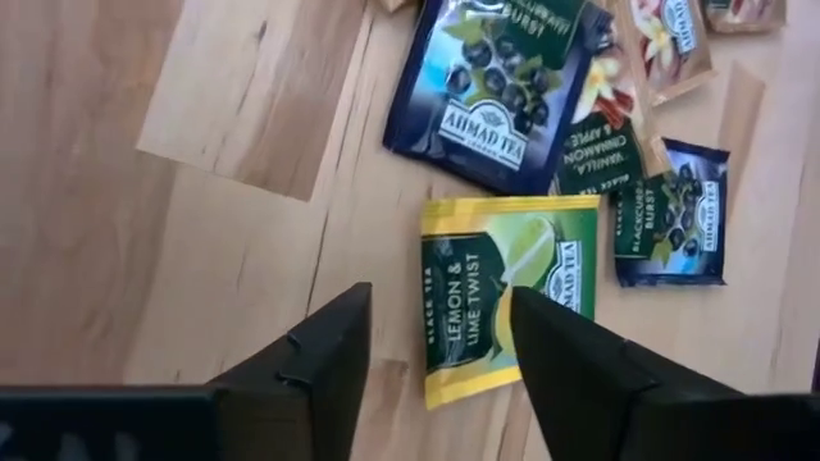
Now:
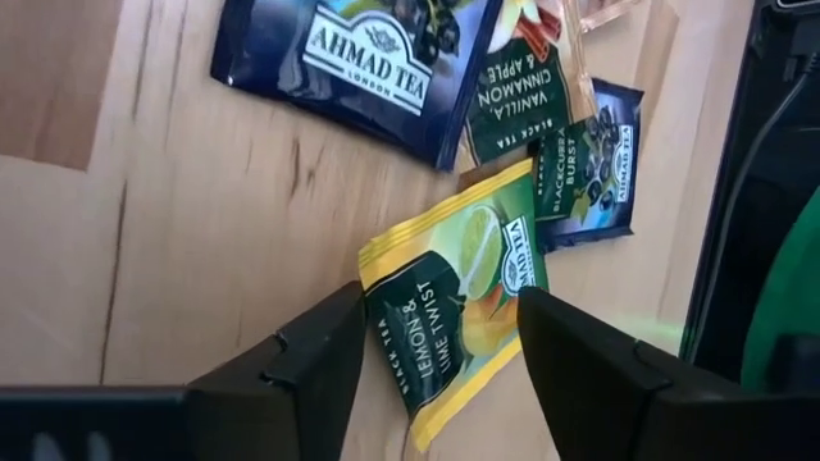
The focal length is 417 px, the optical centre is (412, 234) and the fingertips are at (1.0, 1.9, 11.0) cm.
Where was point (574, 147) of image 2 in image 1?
[653, 197]
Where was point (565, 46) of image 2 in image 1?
[638, 117]
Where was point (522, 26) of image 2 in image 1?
[599, 103]
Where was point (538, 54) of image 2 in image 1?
[614, 124]
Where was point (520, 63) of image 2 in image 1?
[599, 131]
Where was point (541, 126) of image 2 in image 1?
[618, 180]
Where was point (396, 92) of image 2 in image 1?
[501, 154]
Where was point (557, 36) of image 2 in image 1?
[630, 109]
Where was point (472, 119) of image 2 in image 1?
[559, 174]
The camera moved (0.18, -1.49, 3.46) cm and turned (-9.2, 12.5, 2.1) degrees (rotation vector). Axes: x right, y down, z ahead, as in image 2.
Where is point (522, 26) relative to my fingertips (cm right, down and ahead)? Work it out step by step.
In image 1: (599, 103)
Lens distortion: small, but there's too little parallax to triangulate reliably
Depth by eye ≈ 12.2 cm
Right of the camera = (x − centre x) × depth / focal length = (522 − 412) × 12.2 / 417 = 3.2 cm
Down from the camera = (y − centre y) × depth / focal length = (26 − 234) × 12.2 / 417 = -6.1 cm
Offset = (right, down, depth) − fingertips = (3.2, -6.1, 12.2) − (1.0, 1.9, 11.0) = (2.2, -8.0, 1.2) cm
Would the fingertips close on that exact spot? no
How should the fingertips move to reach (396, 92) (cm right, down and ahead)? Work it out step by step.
In image 1: (501, 154)
Lens distortion: small
Without the rotation = (501, 154) rotated by (9.2, -12.5, -2.1) degrees = (406, 82)
Shift in x = 406 − 396 = 10 px
Pixels from centre = 406 − 412 = -6 px
Depth = (focal length × move right − pixels from centre × move ahead) / shift = (417 × 0.18 − (-6) × 3.46) / 10 = (75.06 − (-20.76)) / 10 = 95.82 / 10 = 9.6 cm
Right of the camera = (x − centre x) × depth / focal length = (396 − 412) × 9.6 / 417 = -0.4 cm
Down from the camera = (y − centre y) × depth / focal length = (92 − 234) × 9.6 / 417 = -3.3 cm
Offset = (right, down, depth) − fingertips = (-0.4, -3.3, 9.6) − (1.0, 1.9, 11.0) = (-1.4, -5.2, -1.4) cm
Would the fingertips close on that exact spot? no
